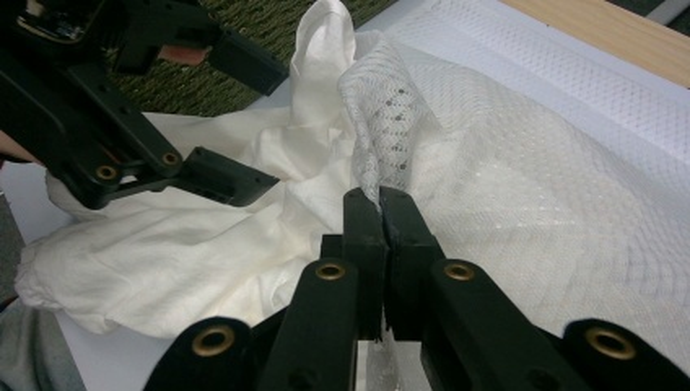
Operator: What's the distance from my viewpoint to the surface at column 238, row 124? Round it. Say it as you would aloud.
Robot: twenty-eight centimetres
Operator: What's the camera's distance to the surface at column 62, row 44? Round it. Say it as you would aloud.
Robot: twelve centimetres
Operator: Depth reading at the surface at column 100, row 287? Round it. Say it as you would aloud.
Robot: twenty-two centimetres
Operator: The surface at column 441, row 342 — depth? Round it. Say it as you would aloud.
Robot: seven centimetres
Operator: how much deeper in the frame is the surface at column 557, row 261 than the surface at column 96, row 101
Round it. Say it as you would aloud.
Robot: nine centimetres
